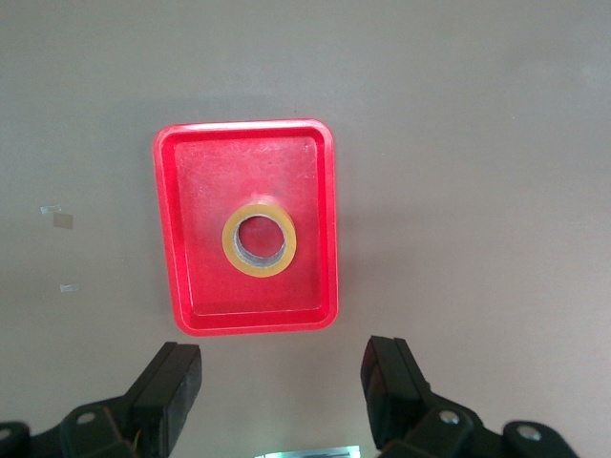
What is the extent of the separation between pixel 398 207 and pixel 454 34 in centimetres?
27.0

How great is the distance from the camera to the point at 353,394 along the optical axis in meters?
0.668

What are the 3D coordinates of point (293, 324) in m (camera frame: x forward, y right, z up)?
(0.607, -0.024, -0.155)

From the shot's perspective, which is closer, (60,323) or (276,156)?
(276,156)

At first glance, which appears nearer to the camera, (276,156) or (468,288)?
(276,156)

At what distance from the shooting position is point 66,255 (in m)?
0.595

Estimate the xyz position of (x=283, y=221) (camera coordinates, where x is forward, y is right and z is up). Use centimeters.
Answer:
(56.6, -3.8, 1.3)

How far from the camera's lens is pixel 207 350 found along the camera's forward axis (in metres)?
0.639

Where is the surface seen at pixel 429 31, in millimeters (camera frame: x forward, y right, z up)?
(544, 180, 295)

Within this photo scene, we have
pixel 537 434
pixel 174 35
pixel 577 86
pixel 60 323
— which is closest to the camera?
pixel 537 434

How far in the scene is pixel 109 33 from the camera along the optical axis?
529mm

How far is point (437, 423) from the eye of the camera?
0.448 ft

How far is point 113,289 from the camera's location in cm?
61.0

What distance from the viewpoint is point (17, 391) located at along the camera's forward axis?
642 mm

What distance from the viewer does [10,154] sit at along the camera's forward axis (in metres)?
0.559

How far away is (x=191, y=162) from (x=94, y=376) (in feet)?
1.366

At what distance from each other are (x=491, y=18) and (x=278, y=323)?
1.876 ft

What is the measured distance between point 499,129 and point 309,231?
34.0 cm

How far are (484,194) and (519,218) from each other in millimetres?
77

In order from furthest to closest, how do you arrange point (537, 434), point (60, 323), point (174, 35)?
point (60, 323) → point (174, 35) → point (537, 434)

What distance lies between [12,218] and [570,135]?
0.895 meters

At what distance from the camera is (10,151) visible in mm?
558

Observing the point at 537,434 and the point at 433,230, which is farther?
the point at 433,230
